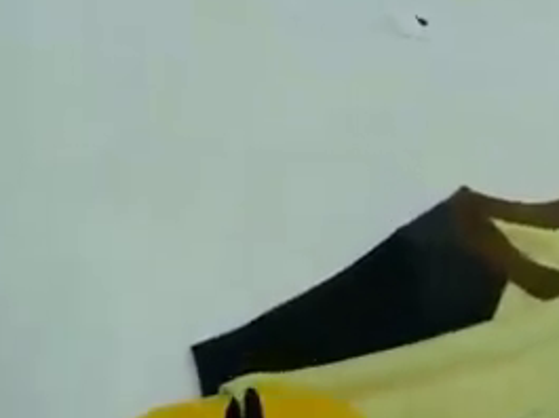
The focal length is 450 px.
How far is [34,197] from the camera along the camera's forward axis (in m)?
0.172

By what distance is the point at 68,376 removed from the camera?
13.4 cm

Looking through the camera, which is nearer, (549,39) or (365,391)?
(365,391)

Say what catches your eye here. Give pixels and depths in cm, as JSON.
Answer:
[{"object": "T-shirt", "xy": [553, 362], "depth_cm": 15.1}, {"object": "white table", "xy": [68, 106], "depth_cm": 20.6}]

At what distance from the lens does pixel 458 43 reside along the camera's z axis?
31.4 centimetres

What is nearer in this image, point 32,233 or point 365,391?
point 365,391

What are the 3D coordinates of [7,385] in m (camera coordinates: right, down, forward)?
(-0.093, 0.063, 0.126)

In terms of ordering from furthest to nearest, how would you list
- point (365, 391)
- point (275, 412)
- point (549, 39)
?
point (549, 39)
point (365, 391)
point (275, 412)

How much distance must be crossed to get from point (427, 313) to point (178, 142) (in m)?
0.133

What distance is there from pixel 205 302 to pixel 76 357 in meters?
0.051

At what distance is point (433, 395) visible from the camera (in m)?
0.136

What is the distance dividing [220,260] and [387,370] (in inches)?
2.98

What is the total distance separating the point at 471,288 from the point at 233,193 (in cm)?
11.2

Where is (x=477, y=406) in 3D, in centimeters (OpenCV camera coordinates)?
(7.1, 6.9, 13.6)

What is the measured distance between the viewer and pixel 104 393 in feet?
0.439

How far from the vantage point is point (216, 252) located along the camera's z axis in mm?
174

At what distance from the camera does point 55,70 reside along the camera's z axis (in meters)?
0.221

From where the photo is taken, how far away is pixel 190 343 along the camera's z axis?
151 millimetres
